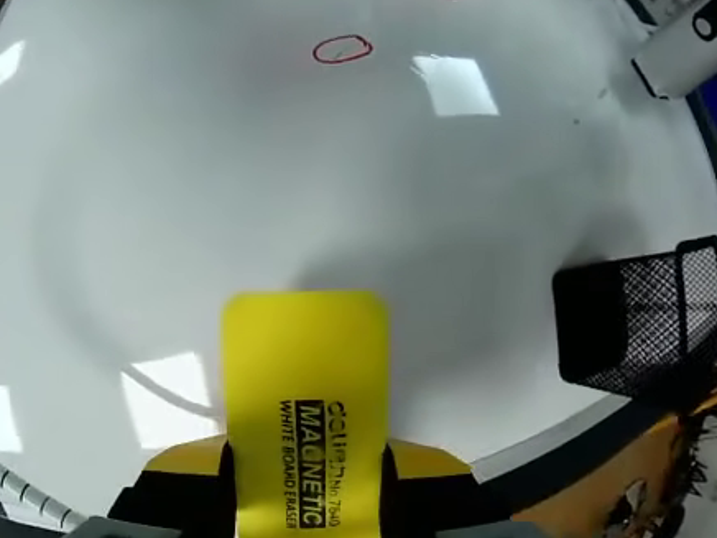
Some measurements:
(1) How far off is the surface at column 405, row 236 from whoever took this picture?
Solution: 18.0 cm
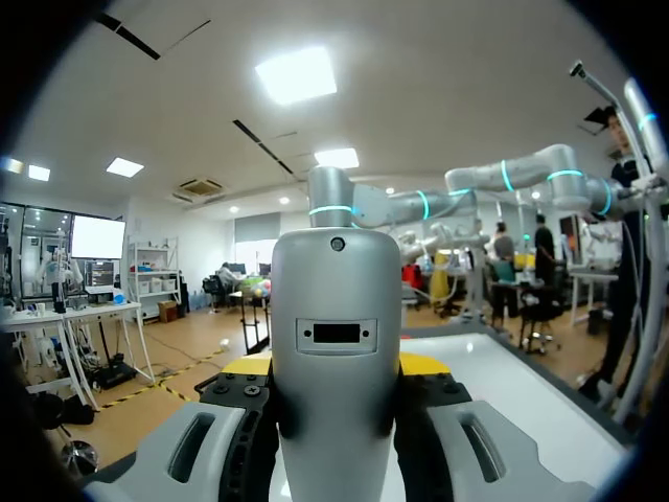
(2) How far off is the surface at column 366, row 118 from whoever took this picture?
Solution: 217.7 cm
